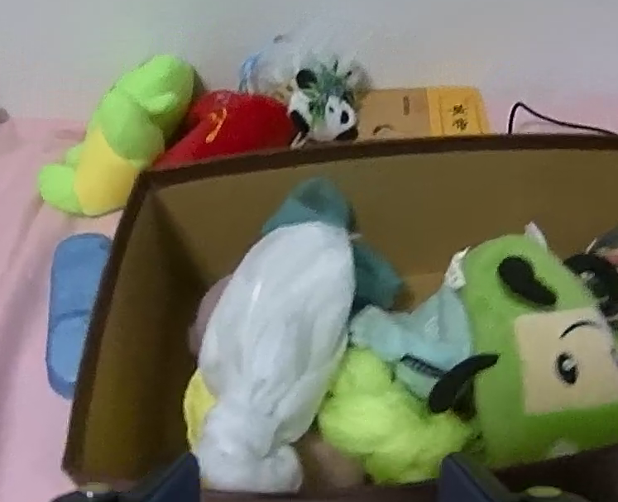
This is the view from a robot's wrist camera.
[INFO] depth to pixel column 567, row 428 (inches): 9.0
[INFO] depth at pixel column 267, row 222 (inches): 14.7
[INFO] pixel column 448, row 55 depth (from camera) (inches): 23.3
